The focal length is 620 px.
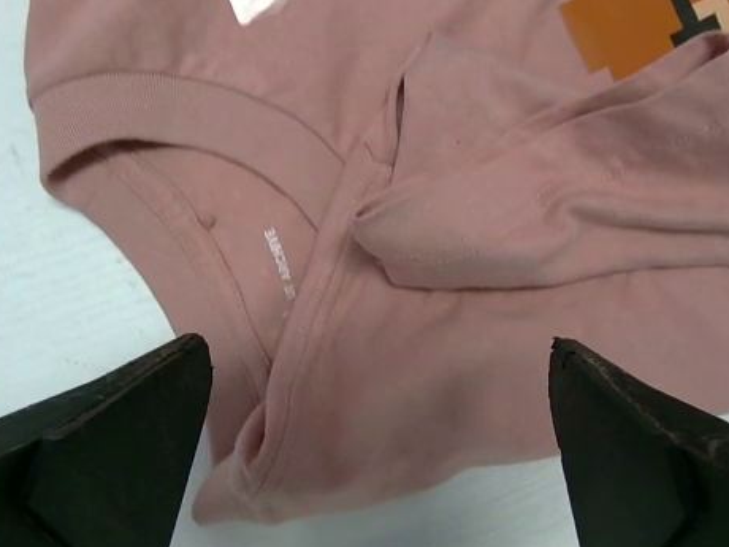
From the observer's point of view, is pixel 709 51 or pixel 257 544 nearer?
pixel 709 51

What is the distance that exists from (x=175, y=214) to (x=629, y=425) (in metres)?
0.168

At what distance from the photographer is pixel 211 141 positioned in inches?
8.52

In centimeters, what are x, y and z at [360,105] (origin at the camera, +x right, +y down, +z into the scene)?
(-0.1, -5.9, 21.9)

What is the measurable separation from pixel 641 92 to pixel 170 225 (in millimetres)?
167

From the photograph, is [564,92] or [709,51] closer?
[709,51]

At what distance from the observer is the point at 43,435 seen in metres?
0.088

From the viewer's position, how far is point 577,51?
0.226m

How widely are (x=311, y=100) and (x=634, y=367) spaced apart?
0.150 meters

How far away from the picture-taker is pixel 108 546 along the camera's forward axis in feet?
0.331

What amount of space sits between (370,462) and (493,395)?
0.158ft

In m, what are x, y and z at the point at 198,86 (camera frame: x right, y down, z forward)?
(-0.056, -0.064, 0.215)

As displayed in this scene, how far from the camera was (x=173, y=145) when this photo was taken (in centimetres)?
21.6

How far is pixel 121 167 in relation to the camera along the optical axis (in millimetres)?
214

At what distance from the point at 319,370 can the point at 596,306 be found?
0.100m

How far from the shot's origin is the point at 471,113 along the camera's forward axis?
0.217 meters

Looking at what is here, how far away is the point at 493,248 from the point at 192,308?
105mm

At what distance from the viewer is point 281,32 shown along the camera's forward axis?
0.716ft

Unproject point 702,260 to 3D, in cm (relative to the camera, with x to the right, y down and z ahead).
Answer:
(12.4, -0.5, 22.0)

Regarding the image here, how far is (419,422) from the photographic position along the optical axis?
0.703 ft
